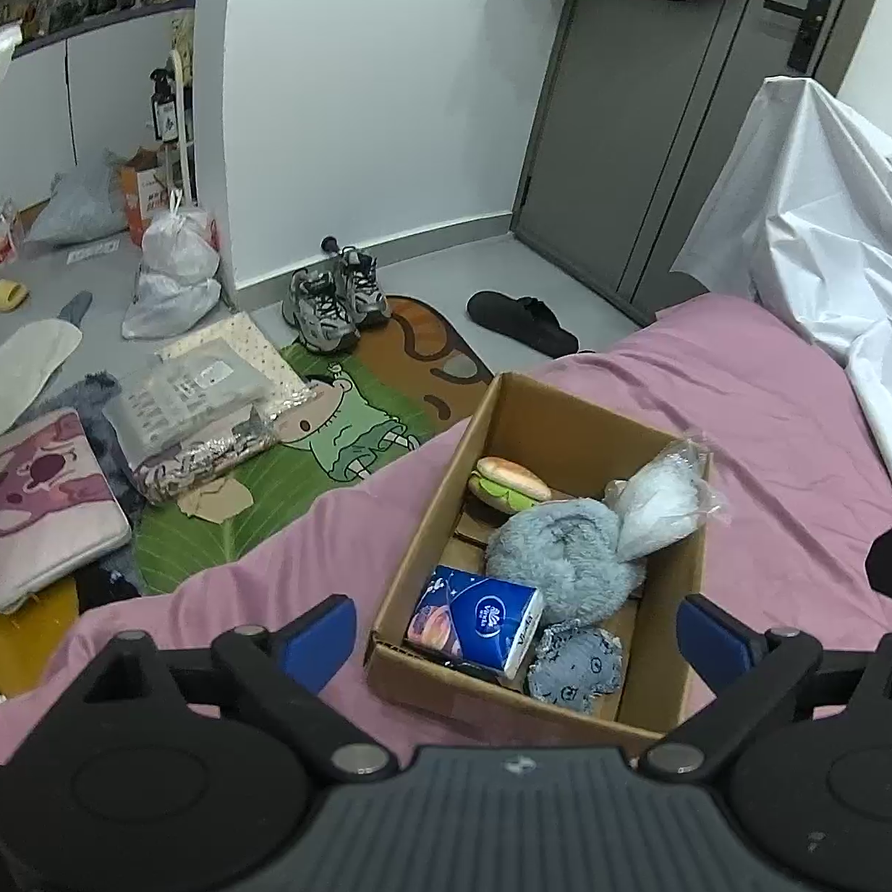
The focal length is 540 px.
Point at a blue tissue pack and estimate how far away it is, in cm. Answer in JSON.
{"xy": [473, 618], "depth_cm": 27.8}
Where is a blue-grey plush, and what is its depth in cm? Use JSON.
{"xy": [558, 550], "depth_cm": 30.3}
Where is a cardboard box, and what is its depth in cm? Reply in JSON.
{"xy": [569, 442], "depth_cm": 35.8}
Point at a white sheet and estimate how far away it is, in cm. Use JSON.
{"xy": [811, 220], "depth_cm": 61.5}
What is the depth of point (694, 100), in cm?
96.4
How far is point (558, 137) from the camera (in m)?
1.285
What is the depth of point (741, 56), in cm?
82.4
